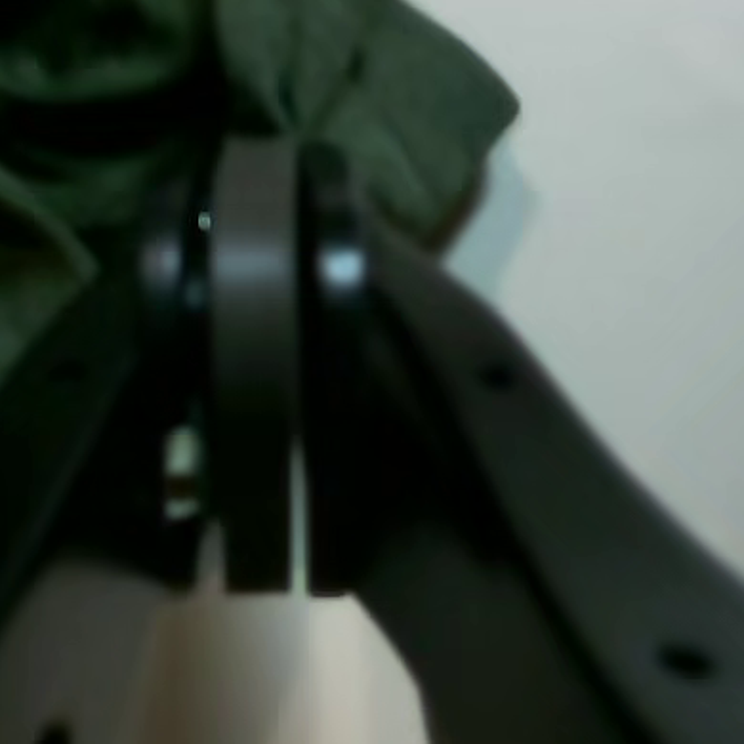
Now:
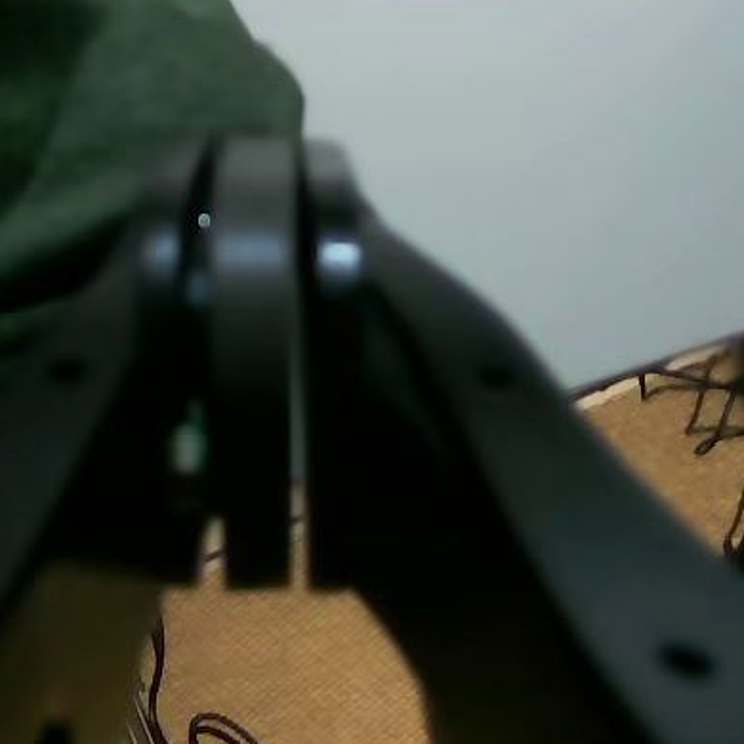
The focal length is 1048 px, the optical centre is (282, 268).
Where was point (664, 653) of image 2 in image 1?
on the gripper
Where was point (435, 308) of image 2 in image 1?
on the gripper
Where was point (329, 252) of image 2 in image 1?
on the gripper
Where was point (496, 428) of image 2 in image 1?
on the gripper
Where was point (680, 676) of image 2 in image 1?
on the gripper
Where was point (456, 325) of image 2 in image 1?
on the gripper
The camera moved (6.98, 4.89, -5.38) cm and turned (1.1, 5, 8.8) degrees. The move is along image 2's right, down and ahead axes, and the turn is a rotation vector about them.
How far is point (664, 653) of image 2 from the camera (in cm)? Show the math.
Same point in image 1: it moves with the camera, so can't triangulate
Depth by eye ~ 5.5 cm
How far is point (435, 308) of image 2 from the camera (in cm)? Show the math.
Same point in image 1: it moves with the camera, so can't triangulate
Depth by eye ~ 8.9 cm
